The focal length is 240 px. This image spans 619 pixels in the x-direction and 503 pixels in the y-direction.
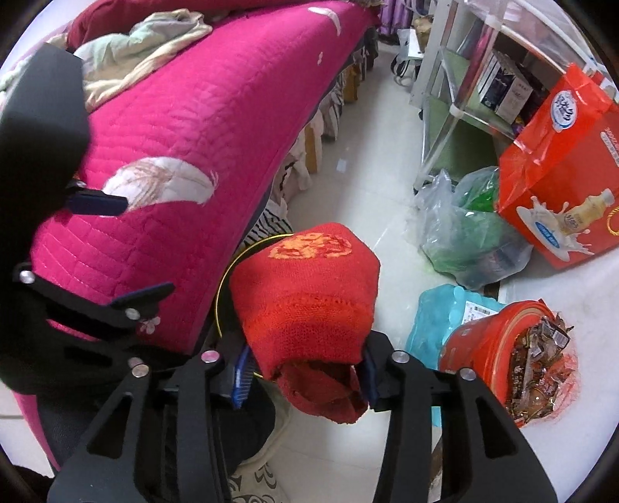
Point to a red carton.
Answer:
[557,182]

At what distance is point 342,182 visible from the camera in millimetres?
708

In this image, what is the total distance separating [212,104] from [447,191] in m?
0.519

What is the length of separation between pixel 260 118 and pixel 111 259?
0.870 feet

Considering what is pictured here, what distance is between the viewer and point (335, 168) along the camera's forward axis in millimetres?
724

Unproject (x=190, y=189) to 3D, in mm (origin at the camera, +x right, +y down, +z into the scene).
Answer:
(-120, -69, 225)

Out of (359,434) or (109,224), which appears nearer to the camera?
(109,224)

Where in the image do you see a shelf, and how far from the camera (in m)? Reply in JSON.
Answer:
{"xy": [457, 101], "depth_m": 0.342}

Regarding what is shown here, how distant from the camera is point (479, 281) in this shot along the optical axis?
19.86 inches

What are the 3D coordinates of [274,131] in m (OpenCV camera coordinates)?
(-0.050, -0.204, 0.356)

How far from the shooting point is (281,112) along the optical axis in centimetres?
34.9

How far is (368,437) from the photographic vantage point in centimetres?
48.1

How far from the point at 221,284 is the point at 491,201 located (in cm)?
53.0

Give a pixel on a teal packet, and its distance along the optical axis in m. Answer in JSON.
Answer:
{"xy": [437, 321], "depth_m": 0.448}

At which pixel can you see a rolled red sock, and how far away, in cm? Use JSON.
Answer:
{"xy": [306, 294], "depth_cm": 8.4}

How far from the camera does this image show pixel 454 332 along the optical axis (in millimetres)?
389

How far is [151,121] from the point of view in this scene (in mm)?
189

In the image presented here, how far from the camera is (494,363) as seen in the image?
219 millimetres

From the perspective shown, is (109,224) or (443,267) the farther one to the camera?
(443,267)

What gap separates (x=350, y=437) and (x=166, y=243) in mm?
623

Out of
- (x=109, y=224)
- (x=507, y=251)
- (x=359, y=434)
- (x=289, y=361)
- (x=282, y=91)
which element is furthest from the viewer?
(x=359, y=434)
